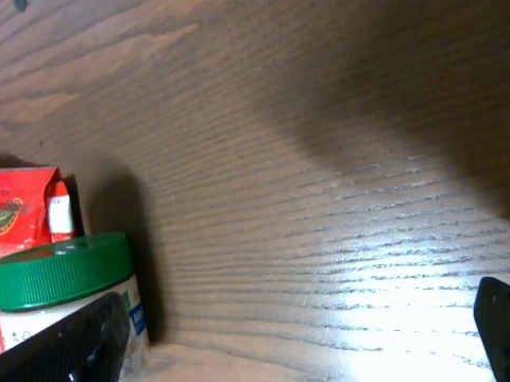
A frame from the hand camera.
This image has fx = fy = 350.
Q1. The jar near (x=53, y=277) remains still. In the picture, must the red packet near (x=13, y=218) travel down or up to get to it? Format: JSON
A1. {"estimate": "down"}

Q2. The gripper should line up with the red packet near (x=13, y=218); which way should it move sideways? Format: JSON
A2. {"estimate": "left"}

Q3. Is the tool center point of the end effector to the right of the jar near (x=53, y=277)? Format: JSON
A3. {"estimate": true}

